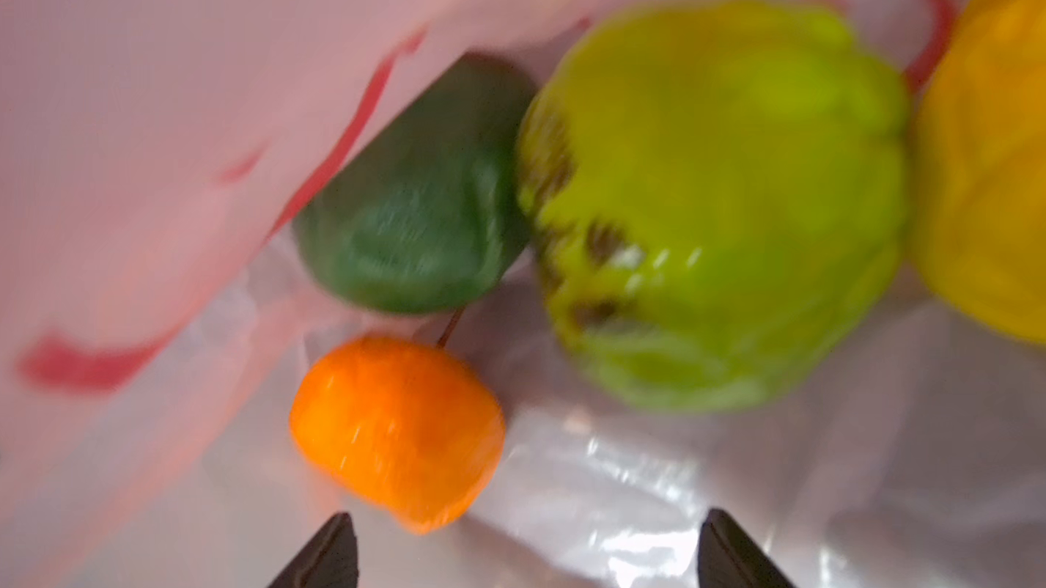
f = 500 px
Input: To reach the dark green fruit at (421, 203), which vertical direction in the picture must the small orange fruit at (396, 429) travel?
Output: up
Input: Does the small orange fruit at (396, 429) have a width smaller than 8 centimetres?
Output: yep
